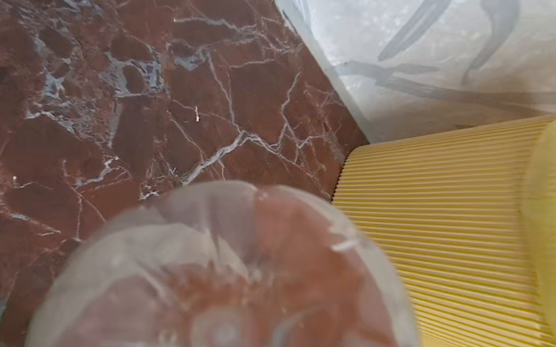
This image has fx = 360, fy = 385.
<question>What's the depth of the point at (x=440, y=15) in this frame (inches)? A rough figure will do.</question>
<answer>15in</answer>
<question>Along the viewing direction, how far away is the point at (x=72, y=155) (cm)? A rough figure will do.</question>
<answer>22cm</answer>
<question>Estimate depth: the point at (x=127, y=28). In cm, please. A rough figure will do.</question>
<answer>26cm</answer>
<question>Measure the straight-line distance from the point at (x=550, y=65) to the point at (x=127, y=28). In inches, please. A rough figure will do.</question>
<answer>16in</answer>
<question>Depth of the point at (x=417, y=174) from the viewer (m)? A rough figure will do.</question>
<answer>0.38m</answer>
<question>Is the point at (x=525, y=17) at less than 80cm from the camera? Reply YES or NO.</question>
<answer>YES</answer>
